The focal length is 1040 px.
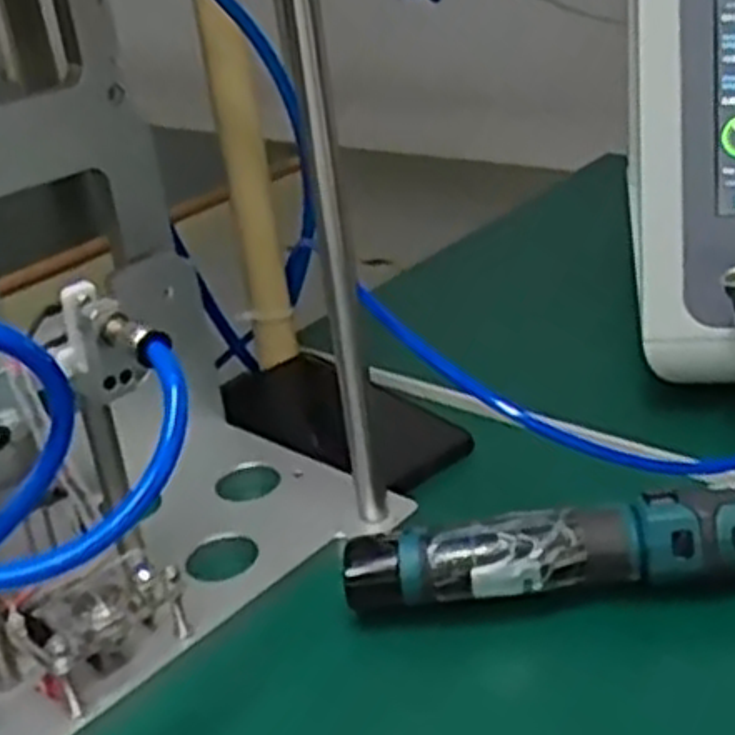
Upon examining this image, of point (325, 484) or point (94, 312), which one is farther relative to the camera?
point (325, 484)

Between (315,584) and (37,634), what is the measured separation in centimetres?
11.9

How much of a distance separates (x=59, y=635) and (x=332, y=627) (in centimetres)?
11.5

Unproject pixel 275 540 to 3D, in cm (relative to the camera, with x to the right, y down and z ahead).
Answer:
(-4.4, 8.5, 52.6)

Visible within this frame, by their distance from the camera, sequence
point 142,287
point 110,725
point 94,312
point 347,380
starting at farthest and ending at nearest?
point 142,287, point 347,380, point 110,725, point 94,312

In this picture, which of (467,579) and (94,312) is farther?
(467,579)

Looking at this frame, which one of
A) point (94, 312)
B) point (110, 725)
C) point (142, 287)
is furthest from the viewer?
point (142, 287)

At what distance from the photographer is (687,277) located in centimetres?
55.5

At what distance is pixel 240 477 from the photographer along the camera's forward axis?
580 millimetres

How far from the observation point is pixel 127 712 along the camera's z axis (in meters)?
0.445

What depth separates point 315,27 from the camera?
0.424 m

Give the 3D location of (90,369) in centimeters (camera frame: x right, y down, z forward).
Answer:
(-10.5, 0.0, 41.0)

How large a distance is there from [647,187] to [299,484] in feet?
0.826

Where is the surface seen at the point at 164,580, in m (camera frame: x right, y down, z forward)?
(-0.086, 0.090, 0.460)

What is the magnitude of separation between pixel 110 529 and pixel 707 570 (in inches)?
10.01

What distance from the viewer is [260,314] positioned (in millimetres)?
706

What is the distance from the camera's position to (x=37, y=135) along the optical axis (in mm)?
509

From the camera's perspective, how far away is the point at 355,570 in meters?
0.466

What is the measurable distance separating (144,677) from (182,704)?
2.0cm

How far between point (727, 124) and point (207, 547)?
34.7 centimetres

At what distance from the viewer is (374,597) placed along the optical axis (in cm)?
47.0

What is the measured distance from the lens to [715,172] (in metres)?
0.542
